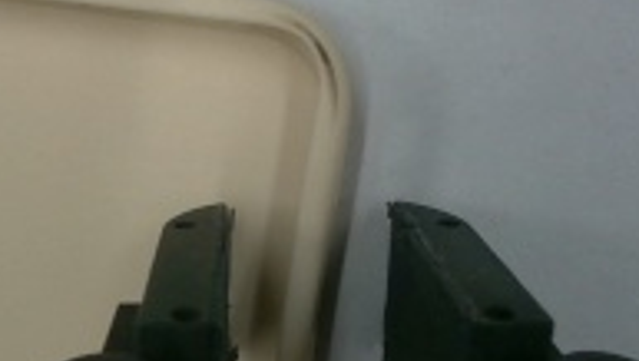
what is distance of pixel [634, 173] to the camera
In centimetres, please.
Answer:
Approximately 11.1 cm
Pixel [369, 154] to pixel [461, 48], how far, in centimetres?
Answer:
Approximately 2.1 cm
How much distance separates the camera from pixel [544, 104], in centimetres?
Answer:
Approximately 11.1 cm
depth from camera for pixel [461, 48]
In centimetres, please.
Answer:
Approximately 11.1 cm
